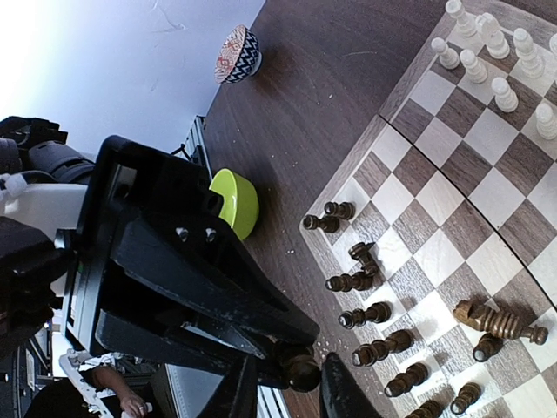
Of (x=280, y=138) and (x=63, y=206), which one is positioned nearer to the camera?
(x=63, y=206)

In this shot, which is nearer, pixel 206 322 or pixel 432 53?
pixel 206 322

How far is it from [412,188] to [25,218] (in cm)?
25.2

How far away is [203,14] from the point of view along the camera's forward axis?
540mm

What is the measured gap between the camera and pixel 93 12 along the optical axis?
0.445m

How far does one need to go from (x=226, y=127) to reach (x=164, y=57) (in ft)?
0.813

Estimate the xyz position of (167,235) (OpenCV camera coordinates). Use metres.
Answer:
(-0.040, 0.010, 0.097)

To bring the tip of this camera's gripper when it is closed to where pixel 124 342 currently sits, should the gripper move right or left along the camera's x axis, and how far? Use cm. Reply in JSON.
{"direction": "left", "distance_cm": 6.4}

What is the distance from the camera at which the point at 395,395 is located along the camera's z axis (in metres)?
0.152

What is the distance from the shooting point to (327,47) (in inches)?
13.66

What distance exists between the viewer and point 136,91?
24.76 inches

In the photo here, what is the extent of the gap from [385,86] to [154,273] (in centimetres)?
26.8

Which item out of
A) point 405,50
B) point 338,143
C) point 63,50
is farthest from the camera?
point 63,50

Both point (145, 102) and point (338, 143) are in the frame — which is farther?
point (145, 102)

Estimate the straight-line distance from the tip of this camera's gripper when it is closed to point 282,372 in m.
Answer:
0.011

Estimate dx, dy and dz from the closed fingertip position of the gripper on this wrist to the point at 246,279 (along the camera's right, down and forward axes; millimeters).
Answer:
(-17, -23, 34)

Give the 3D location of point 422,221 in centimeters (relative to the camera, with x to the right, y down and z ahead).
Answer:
(10.2, 1.1, 19.9)

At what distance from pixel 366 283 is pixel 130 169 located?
0.626ft

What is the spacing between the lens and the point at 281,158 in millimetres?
399

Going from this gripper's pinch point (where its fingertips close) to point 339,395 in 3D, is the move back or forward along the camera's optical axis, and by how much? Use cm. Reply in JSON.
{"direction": "back", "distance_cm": 2.7}

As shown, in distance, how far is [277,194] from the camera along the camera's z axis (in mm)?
398

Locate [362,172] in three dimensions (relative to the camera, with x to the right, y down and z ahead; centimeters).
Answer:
(7.0, -2.9, 25.1)

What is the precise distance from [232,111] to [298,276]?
1.203ft

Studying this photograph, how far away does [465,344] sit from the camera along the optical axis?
0.156 m

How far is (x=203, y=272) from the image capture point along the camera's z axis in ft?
0.312

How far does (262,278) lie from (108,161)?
0.080 m

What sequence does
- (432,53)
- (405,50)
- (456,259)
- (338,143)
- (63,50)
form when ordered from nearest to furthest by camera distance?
(456,259), (432,53), (405,50), (338,143), (63,50)
